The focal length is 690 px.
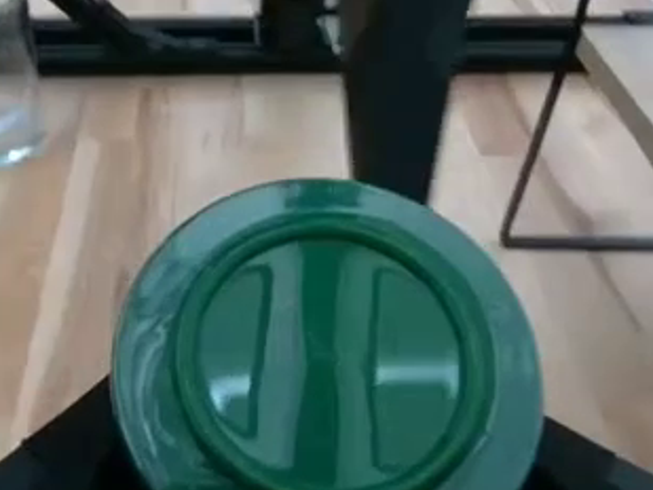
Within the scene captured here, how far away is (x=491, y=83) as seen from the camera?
635 millimetres

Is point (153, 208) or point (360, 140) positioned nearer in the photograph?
point (360, 140)

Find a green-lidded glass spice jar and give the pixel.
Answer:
(326, 377)

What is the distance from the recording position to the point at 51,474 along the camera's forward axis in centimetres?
6.4

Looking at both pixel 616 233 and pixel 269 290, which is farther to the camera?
pixel 616 233

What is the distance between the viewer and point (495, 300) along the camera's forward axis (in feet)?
0.259

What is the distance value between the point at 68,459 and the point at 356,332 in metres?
0.033

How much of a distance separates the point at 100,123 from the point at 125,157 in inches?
2.09

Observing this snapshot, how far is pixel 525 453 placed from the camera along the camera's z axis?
2.92 inches

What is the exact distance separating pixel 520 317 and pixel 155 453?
0.140 feet

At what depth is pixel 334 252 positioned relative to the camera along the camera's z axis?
7.9cm

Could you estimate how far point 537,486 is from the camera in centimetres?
7.5

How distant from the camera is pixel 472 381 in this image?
7.4 centimetres

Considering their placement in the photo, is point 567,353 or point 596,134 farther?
point 596,134

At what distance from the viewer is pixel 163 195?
483 mm

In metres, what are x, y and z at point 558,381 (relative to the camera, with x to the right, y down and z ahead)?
(0.127, 0.076, 0.396)

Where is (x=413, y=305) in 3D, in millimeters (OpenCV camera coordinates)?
(9, 7, 78)
